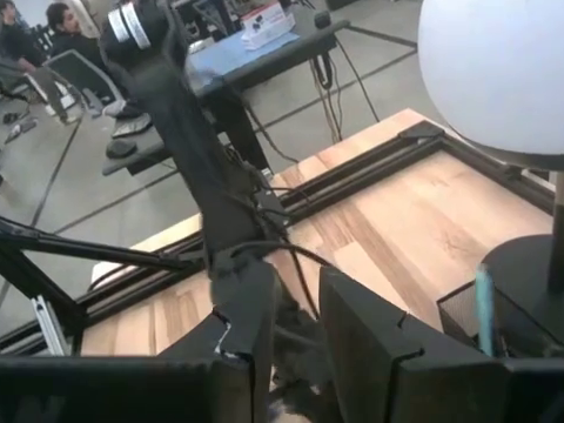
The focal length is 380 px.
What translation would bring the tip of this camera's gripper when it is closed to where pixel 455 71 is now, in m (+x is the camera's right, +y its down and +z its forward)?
(0.118, -0.118, 0.166)

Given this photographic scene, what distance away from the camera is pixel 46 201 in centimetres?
349.8

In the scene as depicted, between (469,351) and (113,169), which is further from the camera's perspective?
(113,169)

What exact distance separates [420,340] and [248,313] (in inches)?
1.23

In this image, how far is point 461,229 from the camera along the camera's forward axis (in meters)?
0.554

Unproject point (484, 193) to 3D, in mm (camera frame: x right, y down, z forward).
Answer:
(304, -27, 590)

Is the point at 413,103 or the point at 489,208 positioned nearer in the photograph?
the point at 489,208

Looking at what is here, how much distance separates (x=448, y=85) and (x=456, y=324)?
21.8 centimetres

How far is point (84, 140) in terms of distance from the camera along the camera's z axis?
4.529m

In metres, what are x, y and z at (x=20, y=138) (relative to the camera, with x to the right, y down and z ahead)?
(-3.823, -1.074, 5.319)

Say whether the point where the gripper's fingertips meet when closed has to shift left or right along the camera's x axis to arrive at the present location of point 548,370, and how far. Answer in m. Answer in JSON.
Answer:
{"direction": "right", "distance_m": 0.021}

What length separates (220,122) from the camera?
1.075m

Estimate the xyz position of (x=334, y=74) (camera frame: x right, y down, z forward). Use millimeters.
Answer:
(194, -515, 1447)

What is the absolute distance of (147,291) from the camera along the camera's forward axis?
2.211 feet

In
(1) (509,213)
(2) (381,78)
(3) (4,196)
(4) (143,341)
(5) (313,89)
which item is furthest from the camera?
(3) (4,196)

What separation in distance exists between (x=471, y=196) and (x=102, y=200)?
3058 mm

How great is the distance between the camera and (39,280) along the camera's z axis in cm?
59.3

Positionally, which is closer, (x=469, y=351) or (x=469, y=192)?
(x=469, y=351)

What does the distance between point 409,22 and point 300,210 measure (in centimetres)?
361.9

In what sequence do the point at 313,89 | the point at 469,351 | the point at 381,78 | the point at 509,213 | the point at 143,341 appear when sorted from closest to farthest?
1. the point at 469,351
2. the point at 509,213
3. the point at 143,341
4. the point at 381,78
5. the point at 313,89

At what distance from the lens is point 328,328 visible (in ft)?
0.313

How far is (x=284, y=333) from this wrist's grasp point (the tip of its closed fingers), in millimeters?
279

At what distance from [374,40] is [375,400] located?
4.010m

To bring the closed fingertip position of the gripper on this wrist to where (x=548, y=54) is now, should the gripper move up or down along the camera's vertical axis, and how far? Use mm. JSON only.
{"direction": "up", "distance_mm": 110}

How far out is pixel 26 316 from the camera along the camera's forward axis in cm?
222.4

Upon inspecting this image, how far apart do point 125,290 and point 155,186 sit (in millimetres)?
2371

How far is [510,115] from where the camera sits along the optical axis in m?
0.251
